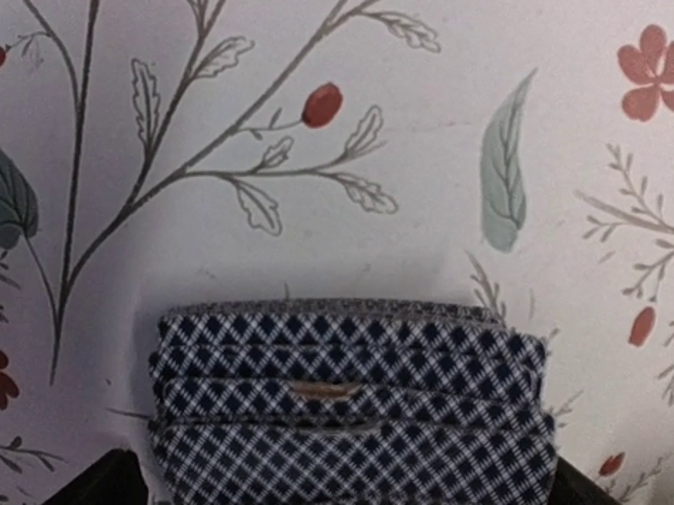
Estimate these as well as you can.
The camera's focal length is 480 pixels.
distance from camera to point 661,480 (centimeters)? Format: JSON
Answer: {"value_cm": 9.7}
what is distance of point 487,461 to the camera
Report lengths in centimeters. Format: JSON
Answer: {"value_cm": 6.5}
Tell me the distance from the viewpoint to point 639,399. Report lengths in centimeters. Format: JSON
Answer: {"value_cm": 9.1}
Estimate the real-world distance between point 487,461 and point 452,369. Report lengths in centimeters. Format: JSON
Answer: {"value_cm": 1.5}
If I'm looking through this camera, how far away is point 452,369 (centimeters)? Format: JSON
Answer: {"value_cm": 6.7}
How far away from the viewer does point 296,466 sit (centimeters)? Format: JSON
Answer: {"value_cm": 7.0}
